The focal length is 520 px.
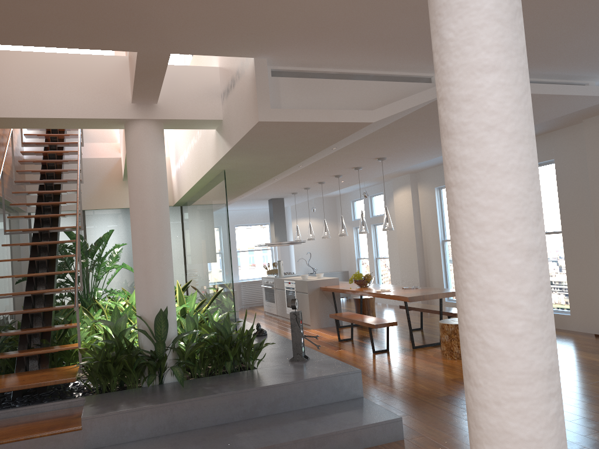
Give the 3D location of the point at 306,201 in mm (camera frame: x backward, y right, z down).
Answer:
(-13681, 193, -594)

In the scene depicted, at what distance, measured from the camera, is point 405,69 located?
4.04m

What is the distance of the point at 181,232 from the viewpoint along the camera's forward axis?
28.6ft

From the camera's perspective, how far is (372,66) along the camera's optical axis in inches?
154

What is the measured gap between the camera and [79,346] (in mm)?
4450

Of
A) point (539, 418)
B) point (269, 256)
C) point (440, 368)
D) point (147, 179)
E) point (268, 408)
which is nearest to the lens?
point (539, 418)

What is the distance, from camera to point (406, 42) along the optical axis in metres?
3.50

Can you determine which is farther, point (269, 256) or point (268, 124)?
point (269, 256)

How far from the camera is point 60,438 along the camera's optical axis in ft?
11.2

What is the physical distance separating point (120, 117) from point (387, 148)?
130 inches

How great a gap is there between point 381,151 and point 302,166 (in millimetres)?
1039

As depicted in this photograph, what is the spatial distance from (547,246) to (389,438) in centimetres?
492

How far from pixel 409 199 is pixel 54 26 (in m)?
8.28

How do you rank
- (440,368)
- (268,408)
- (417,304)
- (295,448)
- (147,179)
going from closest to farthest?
(295,448), (268,408), (147,179), (440,368), (417,304)

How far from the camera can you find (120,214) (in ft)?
27.6

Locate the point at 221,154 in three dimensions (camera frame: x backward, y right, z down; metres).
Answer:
(-4.73, -0.71, -0.64)

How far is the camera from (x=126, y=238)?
27.6 ft

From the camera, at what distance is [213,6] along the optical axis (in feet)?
9.07

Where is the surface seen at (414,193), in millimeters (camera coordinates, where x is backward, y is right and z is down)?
(-10264, 2274, -608)

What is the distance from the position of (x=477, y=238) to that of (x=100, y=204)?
27.4ft

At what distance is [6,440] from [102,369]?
946 millimetres

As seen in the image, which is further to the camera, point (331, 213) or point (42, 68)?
point (331, 213)

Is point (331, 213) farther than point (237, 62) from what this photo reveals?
Yes
